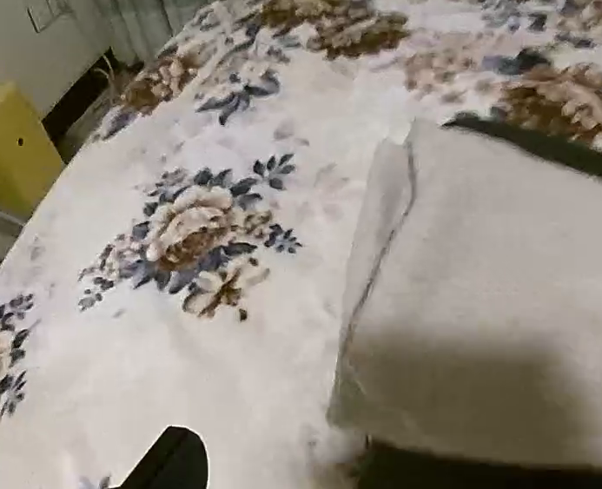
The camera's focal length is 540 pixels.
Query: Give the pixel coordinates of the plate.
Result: I can't tell, because I don't see any plate.
Query: I'm trying to figure out if the spot at x=407, y=383 or the floral bedspread at x=213, y=346 is closer to the camera. Which?
Result: That would be the spot at x=407, y=383.
Query: Give the depth of the spot at x=95, y=220 relative to the camera.
Result: That's 53.7 centimeters.
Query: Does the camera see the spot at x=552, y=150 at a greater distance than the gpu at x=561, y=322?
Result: I don't see any gpu in this image.
Query: Give me the range from the camera to the spot at x=41, y=261.
Result: 52.5 centimeters.
